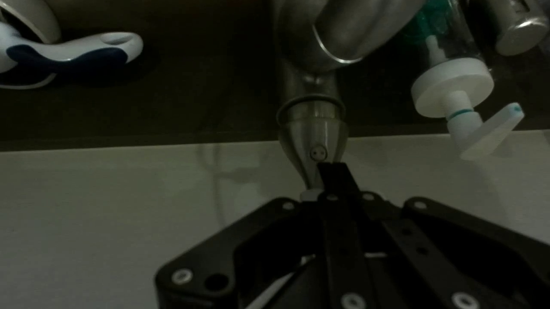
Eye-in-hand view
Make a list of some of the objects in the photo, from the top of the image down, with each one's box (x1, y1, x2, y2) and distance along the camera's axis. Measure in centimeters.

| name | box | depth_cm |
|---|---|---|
| metal faucet | [271, 0, 425, 189] | 14.6 |
| silver metal cylinder | [470, 0, 550, 56] | 25.6 |
| silver metal cylinder | [273, 0, 425, 73] | 14.1 |
| white and blue brush | [0, 23, 144, 73] | 28.4 |

